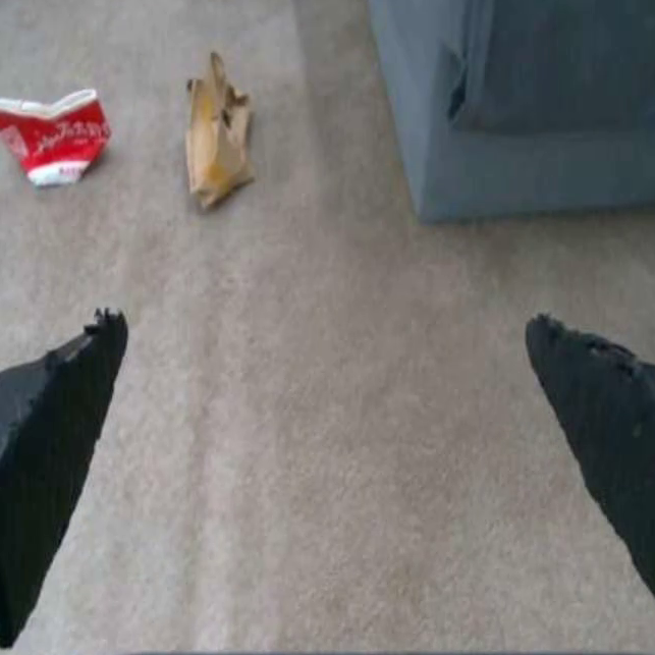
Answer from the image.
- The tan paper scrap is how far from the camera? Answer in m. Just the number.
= 0.614
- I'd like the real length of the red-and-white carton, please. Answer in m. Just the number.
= 0.151
